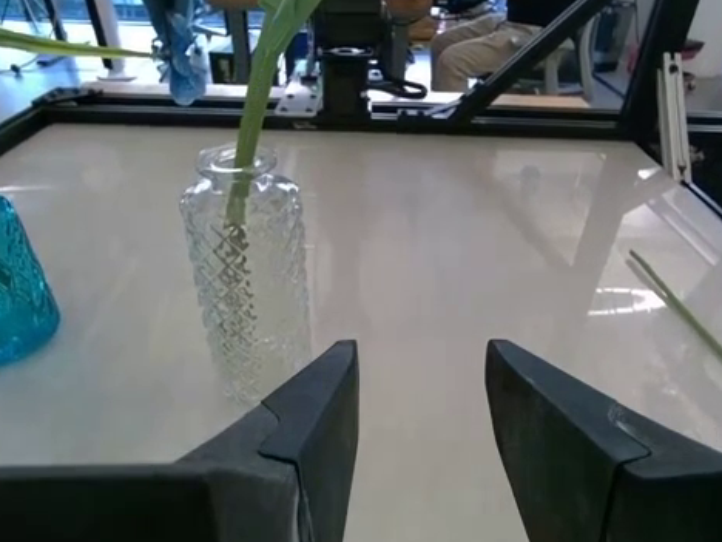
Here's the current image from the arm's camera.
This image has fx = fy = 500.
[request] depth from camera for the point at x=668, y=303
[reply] about 35.8cm
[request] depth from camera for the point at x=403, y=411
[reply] about 27.6cm
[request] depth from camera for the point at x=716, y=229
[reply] about 44.6cm
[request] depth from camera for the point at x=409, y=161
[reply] about 55.2cm
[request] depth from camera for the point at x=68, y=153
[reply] about 54.5cm
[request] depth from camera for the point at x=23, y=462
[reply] about 24.6cm
